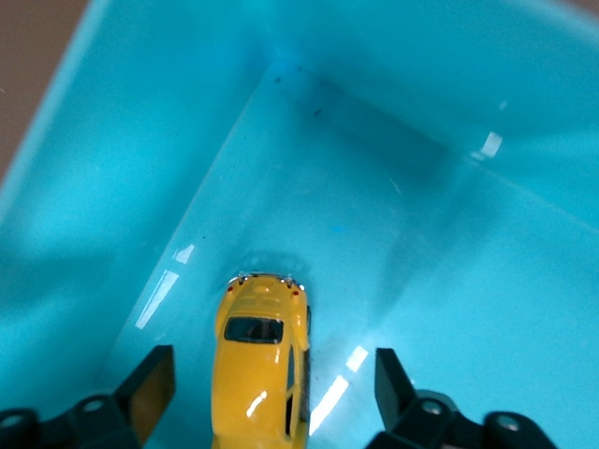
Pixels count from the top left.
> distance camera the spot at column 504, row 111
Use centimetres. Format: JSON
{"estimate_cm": 12.8}
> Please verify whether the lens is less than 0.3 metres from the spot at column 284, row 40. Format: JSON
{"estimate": true}
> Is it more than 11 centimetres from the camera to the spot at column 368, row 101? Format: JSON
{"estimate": true}
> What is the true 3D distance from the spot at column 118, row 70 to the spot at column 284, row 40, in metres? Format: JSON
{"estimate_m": 0.087}
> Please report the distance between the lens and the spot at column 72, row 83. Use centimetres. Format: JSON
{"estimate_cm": 9.6}
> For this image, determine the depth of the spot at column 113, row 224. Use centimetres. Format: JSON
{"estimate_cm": 14.5}
